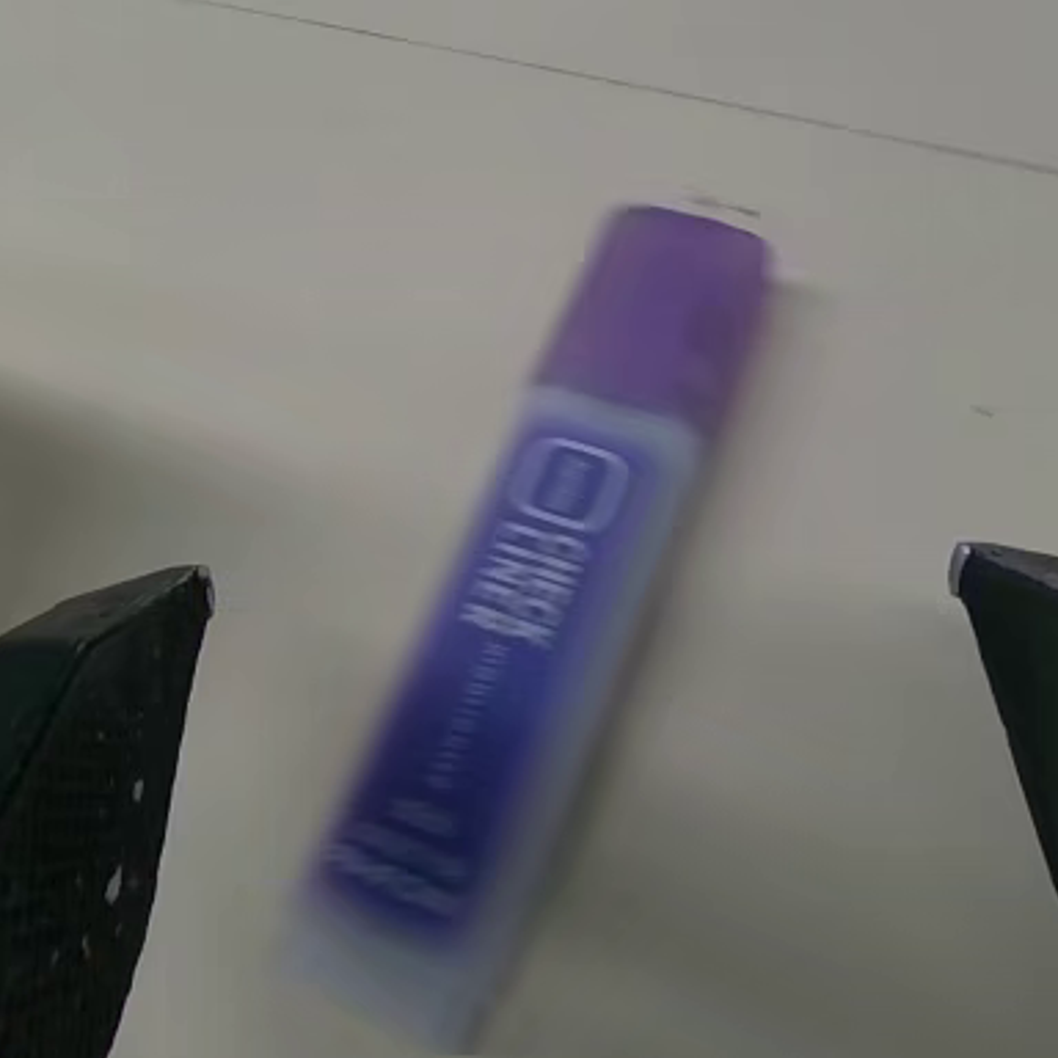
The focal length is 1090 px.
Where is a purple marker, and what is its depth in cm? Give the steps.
Pixel: (541, 607)
Edges: (370, 1009), (725, 224)
Apparent span = sqrt((725 - 370)**2 + (1009 - 224)**2) = 862 px
True span ~ 11.5 cm
Distance from the camera = focal length * true span / apparent span = 1090 * 11.5 / 862 = 14.5 cm
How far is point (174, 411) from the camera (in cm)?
17.2
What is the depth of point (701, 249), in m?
0.157
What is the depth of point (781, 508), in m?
0.147
